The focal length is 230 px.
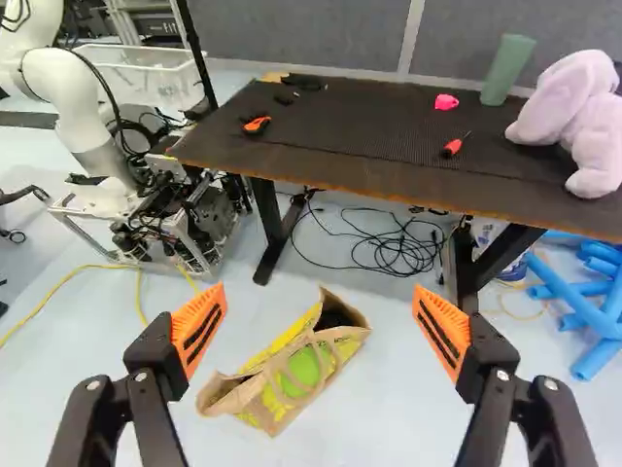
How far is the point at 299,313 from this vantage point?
0.97 metres

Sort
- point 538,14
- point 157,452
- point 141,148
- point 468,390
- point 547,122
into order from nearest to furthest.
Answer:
point 157,452
point 468,390
point 547,122
point 538,14
point 141,148

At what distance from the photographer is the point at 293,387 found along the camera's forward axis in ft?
2.26

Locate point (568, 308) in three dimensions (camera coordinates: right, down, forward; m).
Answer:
(1.055, 0.281, 0.961)

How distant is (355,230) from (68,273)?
1434 mm

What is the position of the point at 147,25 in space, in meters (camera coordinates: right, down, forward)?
(-2.074, -2.603, 2.676)

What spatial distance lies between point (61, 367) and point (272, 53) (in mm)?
1445

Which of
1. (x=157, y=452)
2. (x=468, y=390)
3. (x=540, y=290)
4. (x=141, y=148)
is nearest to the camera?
(x=157, y=452)

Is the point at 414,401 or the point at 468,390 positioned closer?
the point at 468,390

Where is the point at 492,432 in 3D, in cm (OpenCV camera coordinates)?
(6.4, 7.0, 8.3)

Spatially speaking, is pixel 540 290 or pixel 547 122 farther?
pixel 540 290

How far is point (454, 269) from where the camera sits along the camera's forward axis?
106.6cm

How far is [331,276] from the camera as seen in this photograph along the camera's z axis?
1.07 meters

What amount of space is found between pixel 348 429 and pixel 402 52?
4.095ft

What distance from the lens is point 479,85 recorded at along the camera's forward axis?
2.557 ft

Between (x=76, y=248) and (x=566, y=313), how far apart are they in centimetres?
234.1

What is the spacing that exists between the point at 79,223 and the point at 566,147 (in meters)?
2.08

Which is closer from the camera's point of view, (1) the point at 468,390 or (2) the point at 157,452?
(2) the point at 157,452

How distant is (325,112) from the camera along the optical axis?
2.220 feet

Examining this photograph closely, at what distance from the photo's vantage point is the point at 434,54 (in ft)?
2.47

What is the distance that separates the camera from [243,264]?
1118 millimetres

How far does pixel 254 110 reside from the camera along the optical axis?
27.07 inches

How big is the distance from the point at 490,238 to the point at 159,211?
50.04 inches
